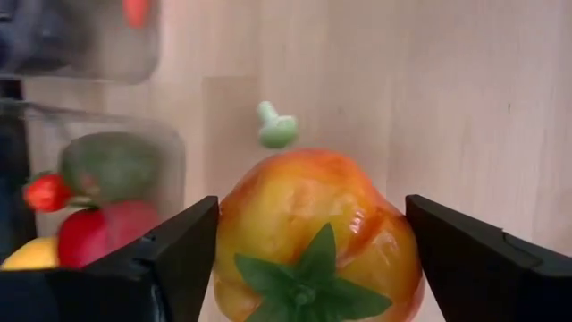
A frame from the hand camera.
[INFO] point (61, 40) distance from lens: 0.25 m
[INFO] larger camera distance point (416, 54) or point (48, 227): point (48, 227)
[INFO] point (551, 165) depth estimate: 0.18 m
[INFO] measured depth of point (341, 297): 0.08 m
